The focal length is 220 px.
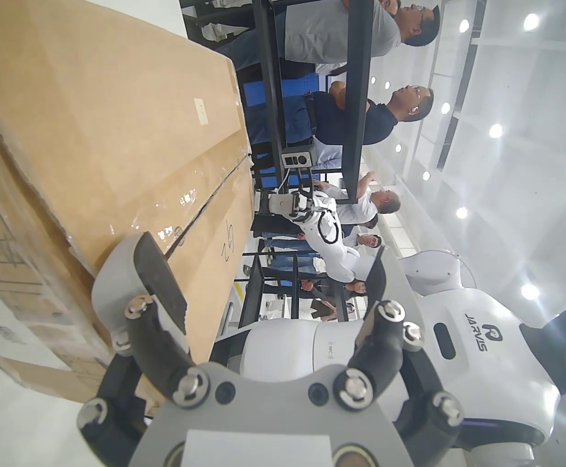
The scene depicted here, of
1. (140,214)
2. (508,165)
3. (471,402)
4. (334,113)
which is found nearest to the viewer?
(140,214)

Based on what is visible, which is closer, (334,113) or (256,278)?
(334,113)

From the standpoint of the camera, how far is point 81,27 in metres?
0.070

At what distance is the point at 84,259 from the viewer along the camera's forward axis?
71 mm

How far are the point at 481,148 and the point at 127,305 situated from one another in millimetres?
5658

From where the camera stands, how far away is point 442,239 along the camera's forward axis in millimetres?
4739

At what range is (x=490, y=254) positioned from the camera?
13.122ft

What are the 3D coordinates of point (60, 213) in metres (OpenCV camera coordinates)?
(-0.071, -0.007, 0.063)

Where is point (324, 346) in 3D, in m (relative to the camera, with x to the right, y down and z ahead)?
(0.098, 0.263, 0.504)

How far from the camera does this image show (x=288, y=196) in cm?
42.0

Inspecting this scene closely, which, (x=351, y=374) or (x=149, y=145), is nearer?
(x=351, y=374)

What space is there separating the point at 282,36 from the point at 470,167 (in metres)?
4.770

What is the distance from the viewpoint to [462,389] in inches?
13.24

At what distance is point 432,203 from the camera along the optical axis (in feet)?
16.834

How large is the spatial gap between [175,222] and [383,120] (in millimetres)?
1383

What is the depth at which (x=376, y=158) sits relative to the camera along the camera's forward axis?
6.364 meters

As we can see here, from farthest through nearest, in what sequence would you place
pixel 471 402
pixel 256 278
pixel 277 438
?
pixel 256 278
pixel 471 402
pixel 277 438

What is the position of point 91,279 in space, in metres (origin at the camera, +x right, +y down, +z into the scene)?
(-0.072, 0.017, 0.075)

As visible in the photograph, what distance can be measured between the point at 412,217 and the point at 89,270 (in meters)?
6.085

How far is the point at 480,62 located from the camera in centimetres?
371.0

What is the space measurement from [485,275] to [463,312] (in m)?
5.079

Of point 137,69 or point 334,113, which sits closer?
point 137,69

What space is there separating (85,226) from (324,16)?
1.531 meters
